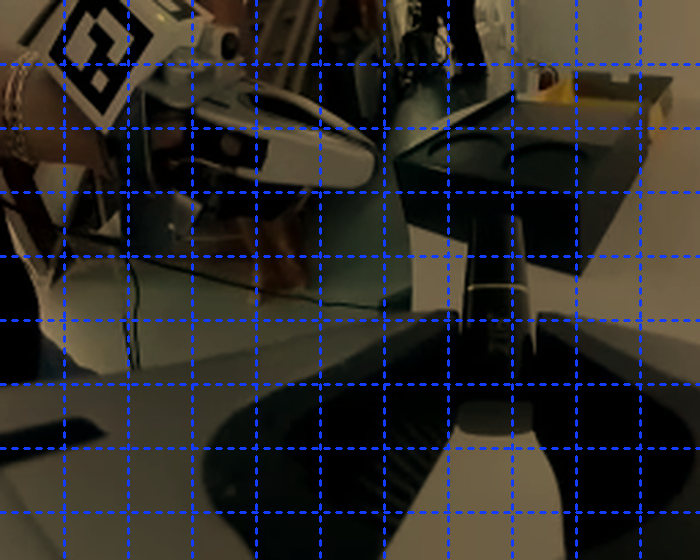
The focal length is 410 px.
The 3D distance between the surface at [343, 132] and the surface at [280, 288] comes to 149.1 cm.
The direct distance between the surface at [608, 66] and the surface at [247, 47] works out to 121.8 cm.
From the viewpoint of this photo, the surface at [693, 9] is 49.5 cm away.
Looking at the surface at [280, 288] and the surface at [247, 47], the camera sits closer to the surface at [247, 47].
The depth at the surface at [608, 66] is 107.5 cm.
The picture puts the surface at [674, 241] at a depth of 30.4 cm.
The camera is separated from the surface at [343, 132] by 24.4 cm.
